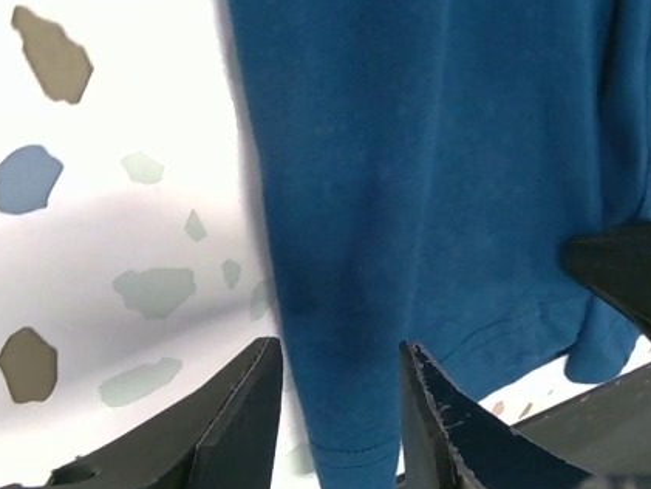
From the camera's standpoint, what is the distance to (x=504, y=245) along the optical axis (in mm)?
197

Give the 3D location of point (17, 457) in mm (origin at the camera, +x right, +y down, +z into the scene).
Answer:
(-76, 52, 153)

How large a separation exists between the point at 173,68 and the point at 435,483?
0.103 metres

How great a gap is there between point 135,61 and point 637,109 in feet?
0.522

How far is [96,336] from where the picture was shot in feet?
0.495

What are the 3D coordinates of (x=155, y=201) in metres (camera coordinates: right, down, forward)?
(-0.040, -0.010, 0.144)

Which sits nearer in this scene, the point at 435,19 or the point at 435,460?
the point at 435,460

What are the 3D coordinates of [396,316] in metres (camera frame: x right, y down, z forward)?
(0.021, 0.021, 0.178)

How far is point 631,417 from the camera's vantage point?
1.020ft

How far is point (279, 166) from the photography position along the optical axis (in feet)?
0.493

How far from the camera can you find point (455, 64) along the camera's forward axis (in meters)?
0.166

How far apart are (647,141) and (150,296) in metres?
0.170

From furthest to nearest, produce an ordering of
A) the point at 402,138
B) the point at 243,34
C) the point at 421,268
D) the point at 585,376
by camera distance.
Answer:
1. the point at 585,376
2. the point at 421,268
3. the point at 402,138
4. the point at 243,34

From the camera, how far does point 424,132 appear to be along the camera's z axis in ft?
0.523

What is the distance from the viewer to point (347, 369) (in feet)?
0.585

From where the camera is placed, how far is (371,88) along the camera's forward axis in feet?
0.490

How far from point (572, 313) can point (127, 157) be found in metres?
0.167

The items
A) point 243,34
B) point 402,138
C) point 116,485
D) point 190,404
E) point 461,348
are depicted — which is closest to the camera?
point 116,485

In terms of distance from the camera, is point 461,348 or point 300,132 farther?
point 461,348

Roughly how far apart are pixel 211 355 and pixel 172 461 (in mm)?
93

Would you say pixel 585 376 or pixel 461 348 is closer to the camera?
pixel 461 348

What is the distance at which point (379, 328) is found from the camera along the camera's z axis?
0.578 ft

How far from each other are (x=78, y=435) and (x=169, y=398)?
2.4 cm
